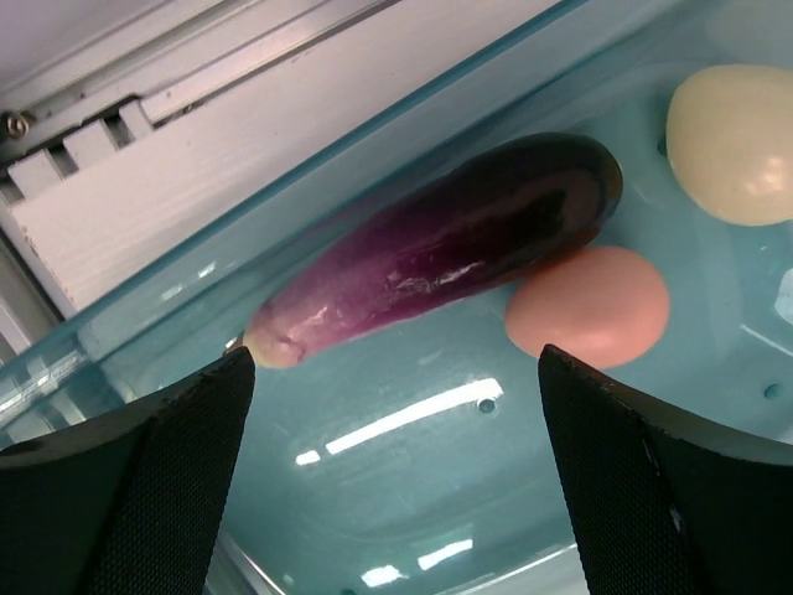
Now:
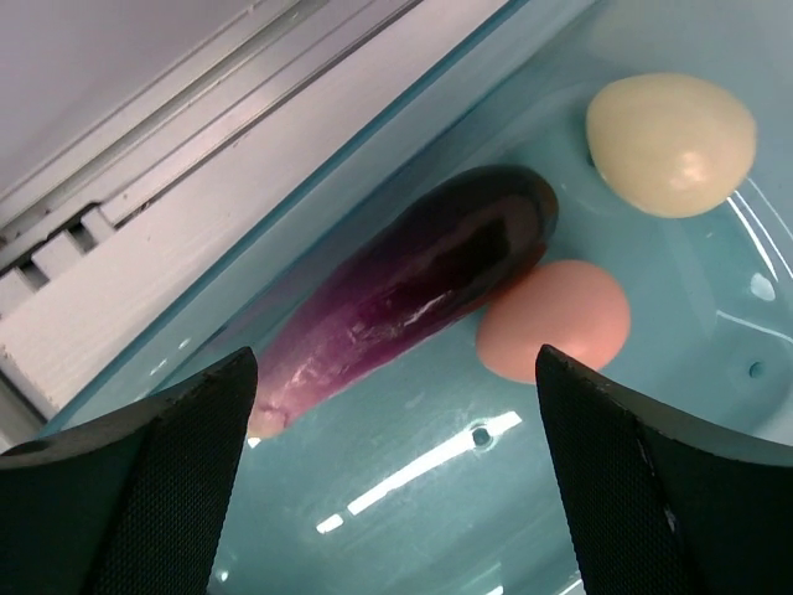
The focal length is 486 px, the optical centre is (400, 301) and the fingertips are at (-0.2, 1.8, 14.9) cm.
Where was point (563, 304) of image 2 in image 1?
[604, 291]
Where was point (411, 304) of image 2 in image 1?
[453, 262]
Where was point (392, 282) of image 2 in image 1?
[438, 236]
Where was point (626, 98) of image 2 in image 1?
[724, 87]
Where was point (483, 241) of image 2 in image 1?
[541, 211]
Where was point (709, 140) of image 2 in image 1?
out of view
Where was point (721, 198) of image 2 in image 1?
[790, 214]
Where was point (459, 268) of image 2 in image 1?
[509, 234]
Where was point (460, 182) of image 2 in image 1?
[526, 145]
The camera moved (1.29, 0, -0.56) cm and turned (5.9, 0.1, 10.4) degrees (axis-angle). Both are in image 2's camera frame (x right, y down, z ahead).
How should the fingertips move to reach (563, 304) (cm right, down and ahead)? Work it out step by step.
In image 1: (604, 291)
Lens distortion: small
With the camera's turn undone = (604, 291) rotated by (-5.9, -0.1, -10.4) degrees = (602, 304)
Disparity in x = 602 - 563 = 39 px
Pixels from centre = 602 - 400 = 202 px
Depth = (focal length * move right - pixels from centre * move ahead) / disparity = (486 * 1.29 - 202 * (-0.56)) / 39 = (626.94 - (-113.12)) / 39 = 740.06 / 39 = 19.0 cm
Right of the camera = (x - centre x) * depth / focal length = (563 - 400) * 19.0 / 486 = 6.4 cm
Down from the camera = (y - centre y) * depth / focal length = (304 - 301) * 19.0 / 486 = 0.1 cm
Offset = (right, down, depth) - fingertips = (6.4, 0.1, 19.0) - (-0.2, 1.8, 14.9) = (6.6, -1.7, 4.1) cm
Would closing now pinch that exact spot? no
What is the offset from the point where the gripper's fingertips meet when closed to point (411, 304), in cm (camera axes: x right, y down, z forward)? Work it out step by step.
In image 1: (453, 262)
Lens distortion: small
With the camera's turn undone = (453, 262) rotated by (-5.9, -0.1, -10.4) degrees = (449, 303)
Disparity in x = 449 - 411 = 38 px
Pixels from centre = 449 - 400 = 49 px
Depth = (focal length * move right - pixels from centre * move ahead) / disparity = (486 * 1.29 - 49 * (-0.56)) / 38 = (626.94 - (-27.44)) / 38 = 654.38 / 38 = 17.2 cm
Right of the camera = (x - centre x) * depth / focal length = (411 - 400) * 17.2 / 486 = 0.4 cm
Down from the camera = (y - centre y) * depth / focal length = (304 - 301) * 17.2 / 486 = 0.1 cm
Offset = (right, down, depth) - fingertips = (0.4, 0.1, 17.2) - (-0.2, 1.8, 14.9) = (0.6, -1.7, 2.3) cm
Would closing now pinch that exact spot? no
